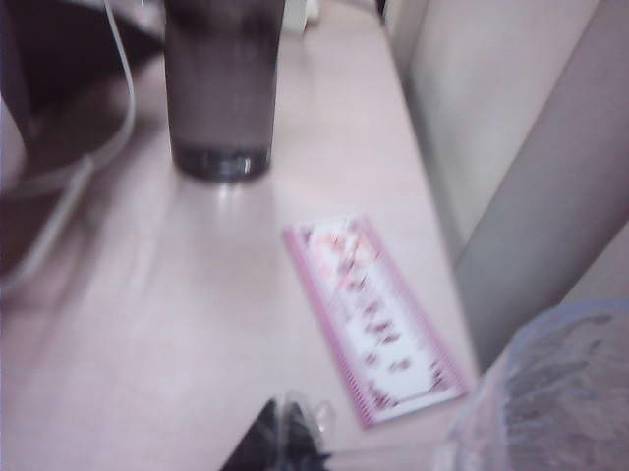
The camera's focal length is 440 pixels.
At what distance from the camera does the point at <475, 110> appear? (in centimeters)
35.7 cm
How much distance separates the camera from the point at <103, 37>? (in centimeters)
28.5 cm
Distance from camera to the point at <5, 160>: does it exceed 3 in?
yep
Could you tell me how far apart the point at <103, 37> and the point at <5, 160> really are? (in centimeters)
14.4 cm
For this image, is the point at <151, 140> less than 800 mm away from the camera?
yep
